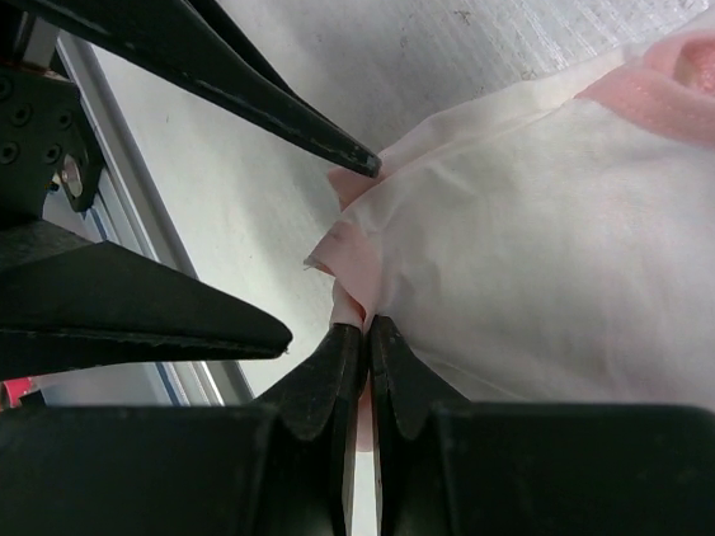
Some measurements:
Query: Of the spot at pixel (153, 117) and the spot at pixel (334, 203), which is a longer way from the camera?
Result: It's the spot at pixel (153, 117).
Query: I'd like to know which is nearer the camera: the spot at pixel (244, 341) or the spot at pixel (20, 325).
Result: It's the spot at pixel (20, 325).
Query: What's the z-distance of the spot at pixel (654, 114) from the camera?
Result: 9.7 cm or so.
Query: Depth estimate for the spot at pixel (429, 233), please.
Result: 14.3 cm.
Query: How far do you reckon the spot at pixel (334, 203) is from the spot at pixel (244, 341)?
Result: They're about 7.0 cm apart.
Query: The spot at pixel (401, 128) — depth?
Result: That's 14.6 cm.
